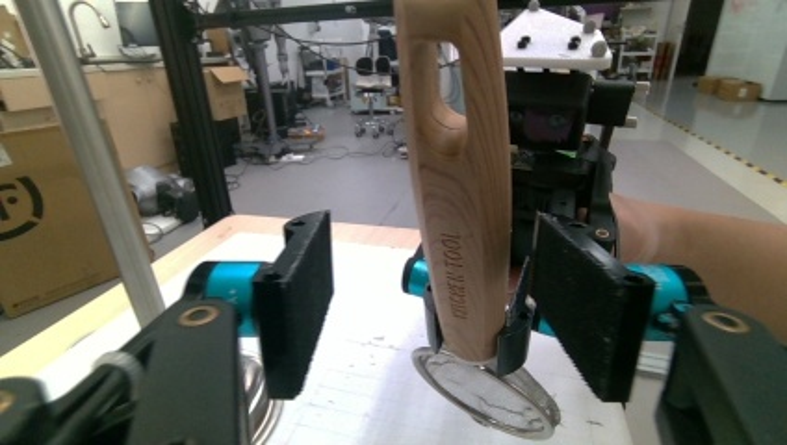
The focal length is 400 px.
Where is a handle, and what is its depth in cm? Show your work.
Position in the image: (457, 143)
Opposite edges: (413, 183), (509, 173)
Size in pixels = √((509 - 413)² + (183 - 173)²) = 97 px
Real size ≈ 2.4 cm
Distance = focal length × real size / size in pixels = 400 × 2.4 / 97 = 9.9 cm
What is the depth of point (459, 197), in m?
0.101
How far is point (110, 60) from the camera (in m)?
2.716
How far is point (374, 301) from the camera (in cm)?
45.7
